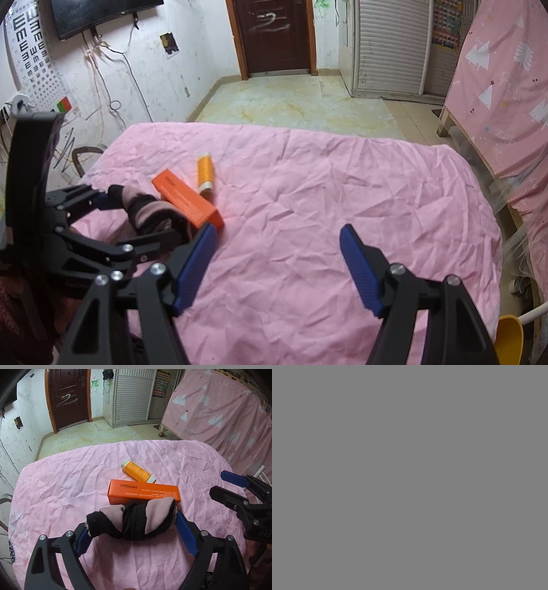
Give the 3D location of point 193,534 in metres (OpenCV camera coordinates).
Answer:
(0.044, 0.039, 0.067)

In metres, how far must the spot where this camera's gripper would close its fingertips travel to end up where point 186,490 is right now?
0.095

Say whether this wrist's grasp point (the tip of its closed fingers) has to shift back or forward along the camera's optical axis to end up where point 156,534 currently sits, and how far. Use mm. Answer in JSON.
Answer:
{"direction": "back", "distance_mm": 33}

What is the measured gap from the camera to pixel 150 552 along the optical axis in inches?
4.09

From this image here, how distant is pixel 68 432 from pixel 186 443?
7.259 feet

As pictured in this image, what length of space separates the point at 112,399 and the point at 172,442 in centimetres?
172.0

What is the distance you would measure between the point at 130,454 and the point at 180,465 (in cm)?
10.3

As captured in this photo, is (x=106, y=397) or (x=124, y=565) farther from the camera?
(x=106, y=397)

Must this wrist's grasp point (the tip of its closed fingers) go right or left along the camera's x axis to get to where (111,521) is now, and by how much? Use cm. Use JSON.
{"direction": "left", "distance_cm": 2.1}

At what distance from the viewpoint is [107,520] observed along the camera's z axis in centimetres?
8.3

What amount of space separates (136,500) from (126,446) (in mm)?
128

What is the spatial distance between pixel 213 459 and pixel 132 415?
1949mm

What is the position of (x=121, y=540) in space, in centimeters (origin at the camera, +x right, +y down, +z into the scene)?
(-1.8, 6.5, 10.9)

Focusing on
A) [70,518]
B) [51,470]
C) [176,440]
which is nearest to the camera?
[70,518]

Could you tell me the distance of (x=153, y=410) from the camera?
5.935 feet

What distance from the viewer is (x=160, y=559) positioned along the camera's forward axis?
0.099 metres

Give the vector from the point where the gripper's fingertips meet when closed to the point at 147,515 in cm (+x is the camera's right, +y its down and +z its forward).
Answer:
(1.0, -0.7, -3.7)

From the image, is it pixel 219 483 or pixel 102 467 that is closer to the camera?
pixel 102 467

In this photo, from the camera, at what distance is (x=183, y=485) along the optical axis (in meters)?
0.168

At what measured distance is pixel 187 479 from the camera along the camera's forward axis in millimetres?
177

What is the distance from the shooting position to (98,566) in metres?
0.086

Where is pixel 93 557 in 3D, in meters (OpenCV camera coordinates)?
(-0.049, 0.083, 0.091)

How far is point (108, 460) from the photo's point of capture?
176 mm

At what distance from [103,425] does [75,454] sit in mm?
2014

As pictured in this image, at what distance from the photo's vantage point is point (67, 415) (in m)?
1.455

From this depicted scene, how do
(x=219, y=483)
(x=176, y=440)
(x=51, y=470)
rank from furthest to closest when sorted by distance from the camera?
(x=176, y=440)
(x=219, y=483)
(x=51, y=470)

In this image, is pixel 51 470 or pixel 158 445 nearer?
pixel 51 470
